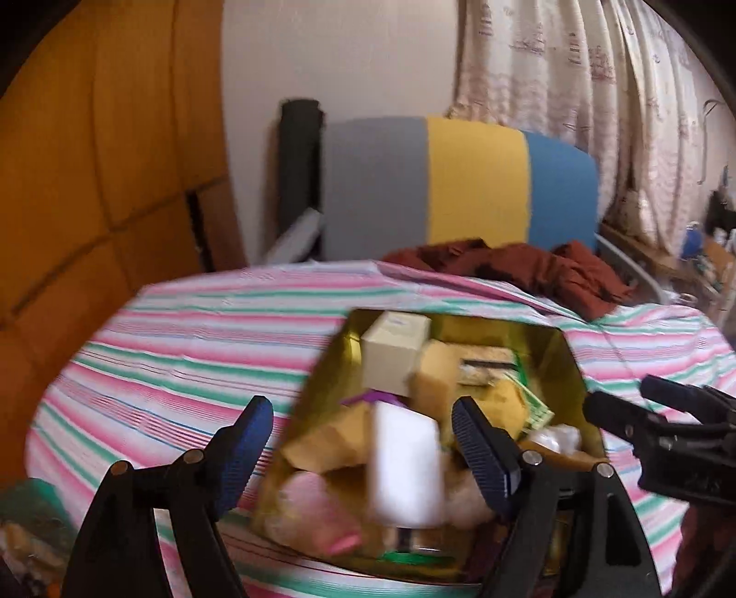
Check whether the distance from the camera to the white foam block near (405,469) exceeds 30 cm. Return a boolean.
false
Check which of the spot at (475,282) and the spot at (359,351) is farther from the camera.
The spot at (475,282).
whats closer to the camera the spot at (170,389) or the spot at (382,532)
The spot at (382,532), by the look of it.
